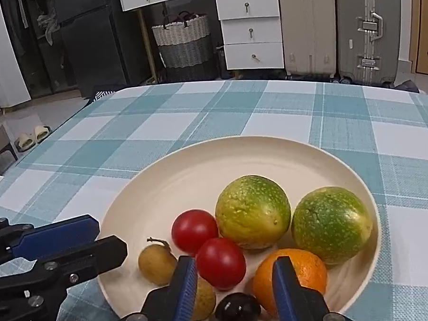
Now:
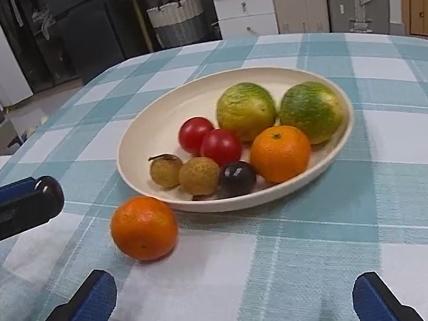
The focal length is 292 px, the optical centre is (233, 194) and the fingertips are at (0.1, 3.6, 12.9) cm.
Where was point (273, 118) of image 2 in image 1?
[286, 229]
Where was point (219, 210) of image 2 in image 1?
out of view
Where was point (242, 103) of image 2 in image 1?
[250, 212]
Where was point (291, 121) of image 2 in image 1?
[308, 244]
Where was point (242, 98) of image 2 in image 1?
[250, 204]
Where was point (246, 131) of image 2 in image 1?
[251, 242]
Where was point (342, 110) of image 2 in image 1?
[370, 230]
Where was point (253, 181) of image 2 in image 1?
[255, 316]
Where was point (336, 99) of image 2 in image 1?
[364, 217]
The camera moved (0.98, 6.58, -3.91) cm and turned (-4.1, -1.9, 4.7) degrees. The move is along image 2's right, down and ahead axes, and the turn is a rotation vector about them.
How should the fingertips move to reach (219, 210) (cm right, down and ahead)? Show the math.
Same point in image 1: out of view, so can't triangulate
Estimated depth ≈ 18.1 cm
Right of the camera = (x - centre x) * depth / focal length = (219 - 233) * 18.1 / 292 = -0.9 cm
Down from the camera = (y - centre y) * depth / focal length = (210 - 194) * 18.1 / 292 = 1.0 cm
From the fingertips = (right, down, depth) - fingertips = (-0.9, 1.0, 18.1) - (0.1, 3.6, 12.9) = (-1.0, -2.6, 5.2) cm
Would closing now pinch that exact spot? no
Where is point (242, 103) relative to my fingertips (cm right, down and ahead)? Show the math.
Same point in image 1: (250, 212)
Lens distortion: small
With the camera's turn undone = (250, 212) rotated by (4.1, 1.9, -4.7) degrees = (260, 189)
Shift in y = 189 - 103 = 86 px
Pixels from centre = 189 - 194 = -5 px
Depth = (focal length * move down - pixels from centre * move ahead) / shift = (292 * 6.58 - (-5) * (-3.91)) / 86 = (1921.36 - 19.55) / 86 = 1901.81 / 86 = 22.1 cm
Right of the camera ≈ 0.7 cm
Down from the camera ≈ -7.1 cm
From the fingertips = (right, down, depth) - fingertips = (0.7, -7.1, 22.1) - (0.1, 3.6, 12.9) = (0.6, -10.7, 9.2) cm
Would closing now pinch that exact spot? no
